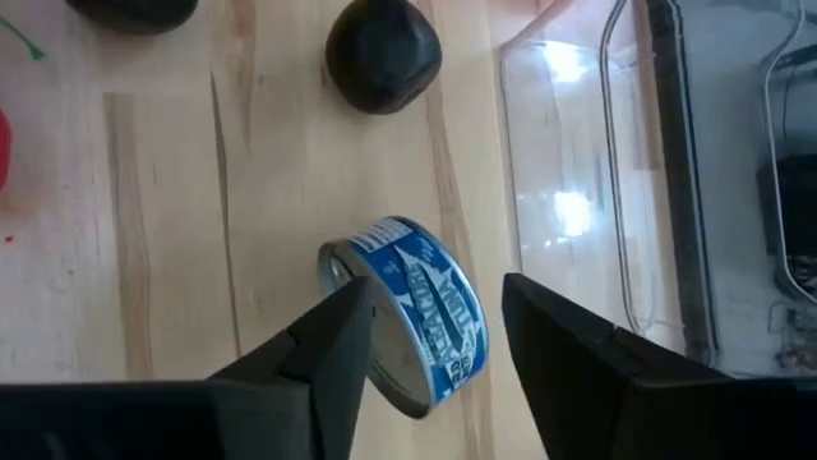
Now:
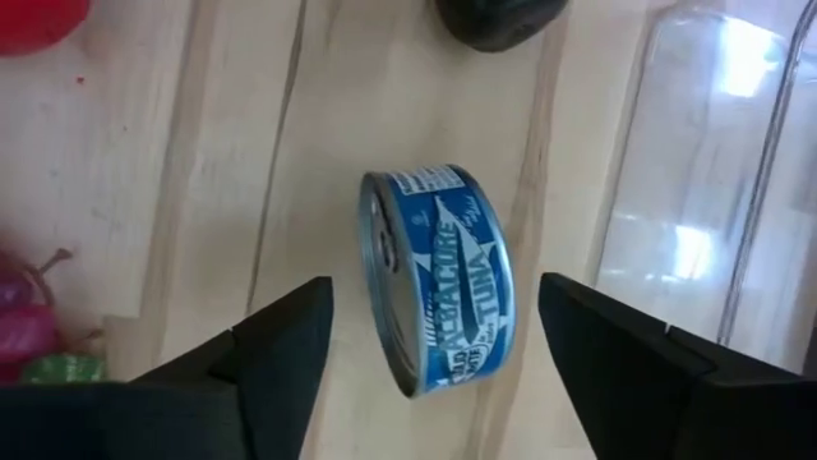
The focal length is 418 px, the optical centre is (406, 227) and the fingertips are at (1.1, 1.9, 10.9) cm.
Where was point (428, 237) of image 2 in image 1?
[402, 280]
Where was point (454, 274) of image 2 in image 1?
[432, 302]
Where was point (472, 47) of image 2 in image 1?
[376, 114]
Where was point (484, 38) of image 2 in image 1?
[386, 105]
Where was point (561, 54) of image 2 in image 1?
[441, 99]
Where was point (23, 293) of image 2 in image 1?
out of view
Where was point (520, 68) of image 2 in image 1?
[413, 119]
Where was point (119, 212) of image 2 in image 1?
[83, 356]
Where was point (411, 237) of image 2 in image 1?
[389, 284]
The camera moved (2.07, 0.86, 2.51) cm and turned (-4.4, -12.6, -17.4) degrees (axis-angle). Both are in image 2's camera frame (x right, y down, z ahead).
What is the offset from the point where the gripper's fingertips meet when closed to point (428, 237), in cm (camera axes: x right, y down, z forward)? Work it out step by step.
In image 1: (402, 280)
Lens distortion: small
With the camera's turn undone = (402, 280) rotated by (4.4, 12.6, 17.4) degrees = (482, 259)
Disparity in x = 482 − 428 = 54 px
Pixels from centre = 482 − 406 = 76 px
Depth = (focal length × move right − pixels from centre × move ahead) ÷ disparity = (418 × 2.07 − 76 × 2.51) ÷ 54 = (865.26 − 190.76) ÷ 54 = 674.5 ÷ 54 = 12.5 cm
Right of the camera = (x − centre x) × depth ÷ focal length = (428 − 406) × 12.5 ÷ 418 = 0.7 cm
Down from the camera = (y − centre y) × depth ÷ focal length = (237 − 227) × 12.5 ÷ 418 = 0.3 cm
From the fingertips = (right, down, depth) − fingertips = (0.7, 0.3, 12.5) − (1.1, 1.9, 10.9) = (-0.4, -1.6, 1.6) cm
Is that point where the fingertips would close? no
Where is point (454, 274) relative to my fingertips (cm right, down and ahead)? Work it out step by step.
In image 1: (432, 302)
Lens distortion: small
With the camera's turn undone = (432, 302) rotated by (4.4, 12.6, 17.4) degrees = (505, 290)
Disparity in x = 505 − 454 = 51 px
Pixels from centre = 505 − 406 = 99 px
Depth = (focal length × move right − pixels from centre × move ahead) ÷ disparity = (418 × 2.07 − 99 × 2.51) ÷ 51 = (865.26 − 248.49) ÷ 51 = 616.77 ÷ 51 = 12.1 cm
Right of the camera = (x − centre x) × depth ÷ focal length = (454 − 406) × 12.1 ÷ 418 = 1.4 cm
Down from the camera = (y − centre y) × depth ÷ focal length = (274 − 227) × 12.1 ÷ 418 = 1.4 cm
From the fingertips = (right, down, depth) − fingertips = (1.4, 1.4, 12.1) − (1.1, 1.9, 10.9) = (0.3, -0.5, 1.2) cm
Is that point where the fingertips would close? maybe
